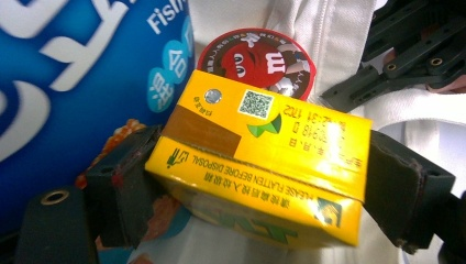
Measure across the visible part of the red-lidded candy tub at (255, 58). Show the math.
Actual span ≈ 6.1 cm
Edges: (210, 42), (316, 73)
Span in pixels = √((316 − 210)² + (73 − 42)²) = 110 px
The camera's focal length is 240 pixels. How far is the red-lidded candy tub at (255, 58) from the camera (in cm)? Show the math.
Distance = focal length × actual span ÷ span in pixels = 240 × 6.1 ÷ 110 = 13.3 cm
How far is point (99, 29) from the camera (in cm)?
6.4
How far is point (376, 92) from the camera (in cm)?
16.2
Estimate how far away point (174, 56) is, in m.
0.095
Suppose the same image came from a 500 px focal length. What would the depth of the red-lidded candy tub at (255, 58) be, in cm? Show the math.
Distance = focal length × actual span ÷ span in pixels = 500 × 6.1 ÷ 110 = 27.7 cm
